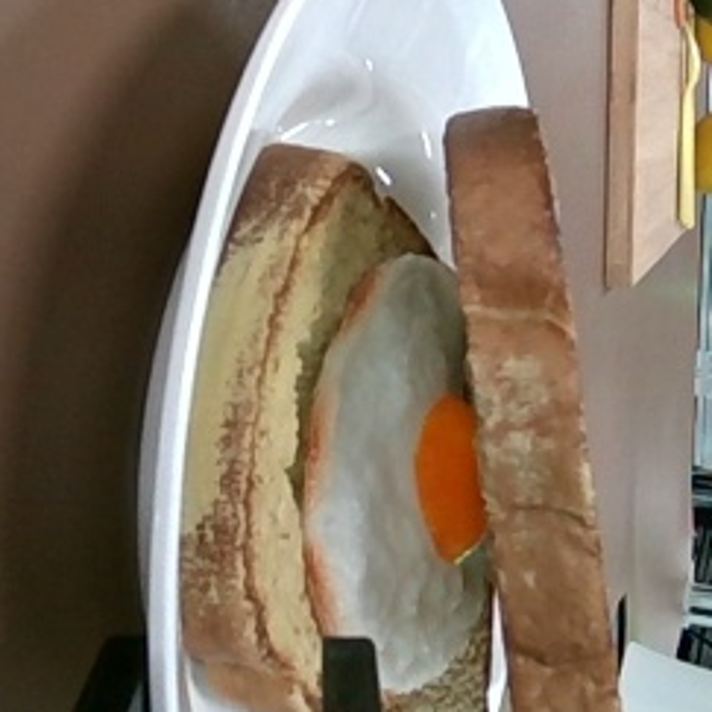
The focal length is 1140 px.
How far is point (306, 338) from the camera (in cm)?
18.9
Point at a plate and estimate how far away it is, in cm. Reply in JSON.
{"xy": [382, 42], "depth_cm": 23.3}
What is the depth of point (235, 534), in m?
0.17
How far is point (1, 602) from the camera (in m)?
0.16
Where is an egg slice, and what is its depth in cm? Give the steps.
Position in the image: (391, 470)
Edges: (375, 267), (406, 691)
Span in the image = sqrt((406 - 375)^2 + (691 - 267)^2) = 425 px
True span: about 7.8 cm
Depth = focal length * true span / span in the image = 1140 * 7.8 / 425 = 20.9 cm
